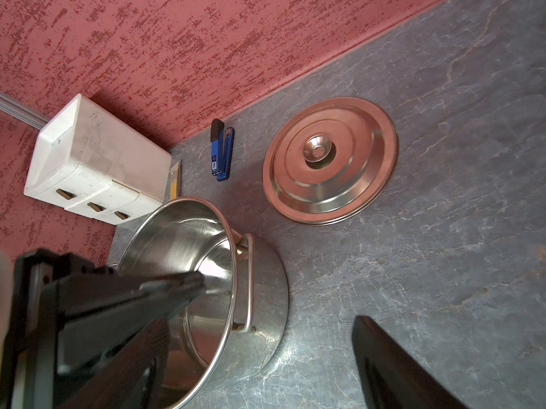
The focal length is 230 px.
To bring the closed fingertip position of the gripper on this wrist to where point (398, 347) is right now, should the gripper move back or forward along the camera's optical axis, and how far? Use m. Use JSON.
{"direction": "back", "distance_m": 0.018}

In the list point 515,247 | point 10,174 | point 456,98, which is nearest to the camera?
point 515,247

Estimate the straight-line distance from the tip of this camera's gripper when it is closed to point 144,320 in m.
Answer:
0.080

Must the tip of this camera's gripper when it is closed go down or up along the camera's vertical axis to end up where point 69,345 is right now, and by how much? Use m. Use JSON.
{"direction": "down", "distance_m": 0.020}

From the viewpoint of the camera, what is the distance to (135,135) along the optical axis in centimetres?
64.2

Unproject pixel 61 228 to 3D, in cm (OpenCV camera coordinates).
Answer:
(-66.3, 7.0, 67.2)

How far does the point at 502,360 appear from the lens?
0.267 meters

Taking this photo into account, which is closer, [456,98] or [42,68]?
[456,98]

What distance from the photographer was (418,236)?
13.51 inches

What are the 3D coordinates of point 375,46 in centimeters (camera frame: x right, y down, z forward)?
(21.6, -31.4, 49.8)

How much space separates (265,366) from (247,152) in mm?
423

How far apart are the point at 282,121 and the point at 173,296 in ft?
1.591

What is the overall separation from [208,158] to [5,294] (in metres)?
0.592

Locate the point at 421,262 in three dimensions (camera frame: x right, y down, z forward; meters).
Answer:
(0.201, 0.073, 0.330)

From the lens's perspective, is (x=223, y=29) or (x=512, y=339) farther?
(x=223, y=29)

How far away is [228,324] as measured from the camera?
0.797ft

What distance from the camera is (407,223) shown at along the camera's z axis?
13.95 inches

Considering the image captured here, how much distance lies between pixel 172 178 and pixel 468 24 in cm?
73.4

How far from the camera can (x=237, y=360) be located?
0.917 ft

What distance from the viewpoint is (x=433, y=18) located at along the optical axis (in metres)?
0.454

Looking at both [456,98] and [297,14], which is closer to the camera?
[456,98]

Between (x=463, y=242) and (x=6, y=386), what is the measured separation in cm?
43.3

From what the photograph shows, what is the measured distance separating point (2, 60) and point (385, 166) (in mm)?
902

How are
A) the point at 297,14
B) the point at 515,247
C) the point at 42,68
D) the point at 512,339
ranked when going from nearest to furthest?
the point at 512,339 < the point at 515,247 < the point at 297,14 < the point at 42,68

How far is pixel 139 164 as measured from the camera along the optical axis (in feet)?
2.081

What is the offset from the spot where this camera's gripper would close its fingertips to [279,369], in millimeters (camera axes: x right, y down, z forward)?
(15, 194, 271)

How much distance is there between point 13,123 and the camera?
61.4 centimetres
